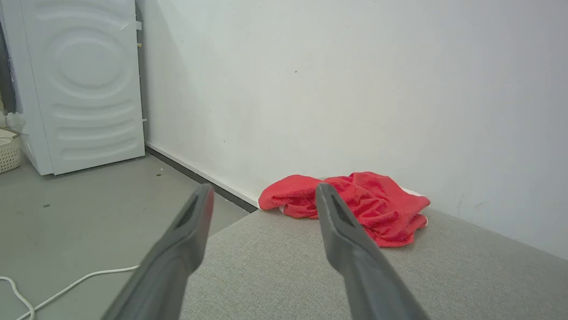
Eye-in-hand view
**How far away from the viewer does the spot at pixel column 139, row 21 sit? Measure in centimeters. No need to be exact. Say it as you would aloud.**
one hundred nineteen centimetres

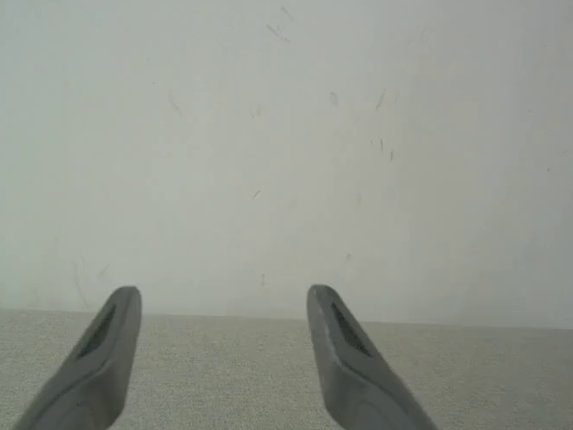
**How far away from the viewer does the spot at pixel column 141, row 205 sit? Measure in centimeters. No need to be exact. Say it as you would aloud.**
fifty-five centimetres

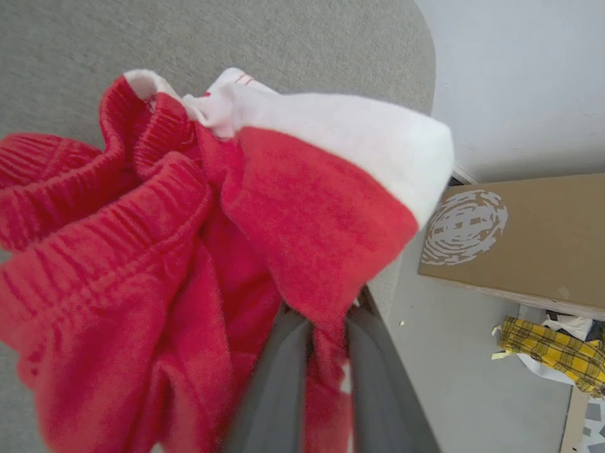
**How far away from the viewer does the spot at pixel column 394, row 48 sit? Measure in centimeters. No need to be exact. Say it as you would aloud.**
twenty-seven centimetres

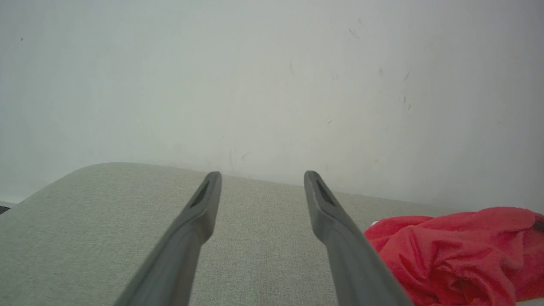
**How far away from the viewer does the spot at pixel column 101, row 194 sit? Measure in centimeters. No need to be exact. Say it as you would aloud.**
thirty-three centimetres

